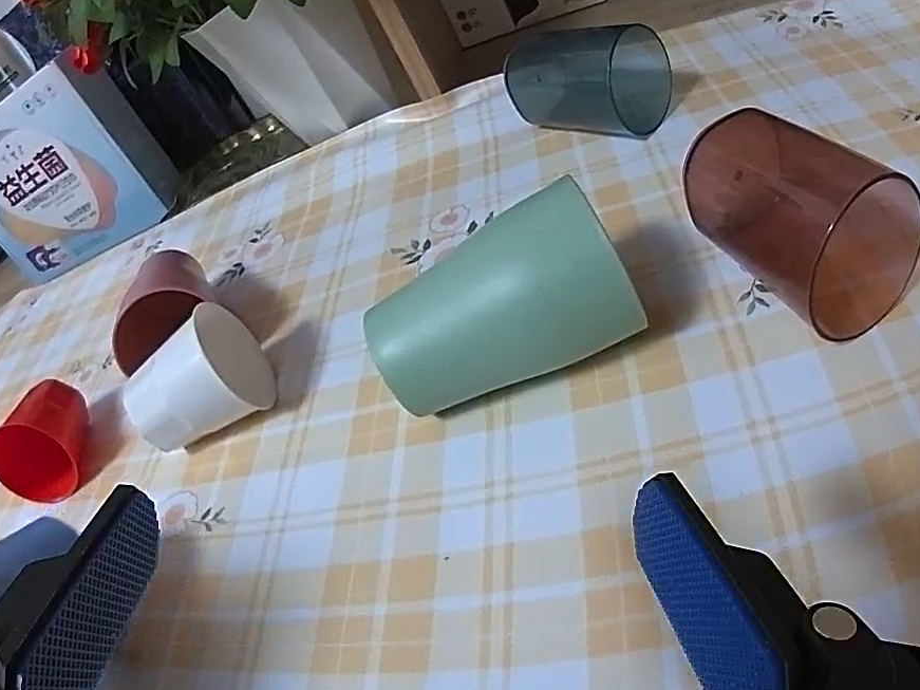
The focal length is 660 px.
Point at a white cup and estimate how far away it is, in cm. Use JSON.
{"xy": [209, 374], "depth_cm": 31.5}
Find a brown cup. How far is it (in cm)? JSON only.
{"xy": [813, 217], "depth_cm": 19.3}
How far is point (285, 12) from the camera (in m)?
0.478
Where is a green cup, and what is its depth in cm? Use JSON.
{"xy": [532, 293], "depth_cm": 24.5}
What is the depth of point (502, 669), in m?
0.197
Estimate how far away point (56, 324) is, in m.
0.607
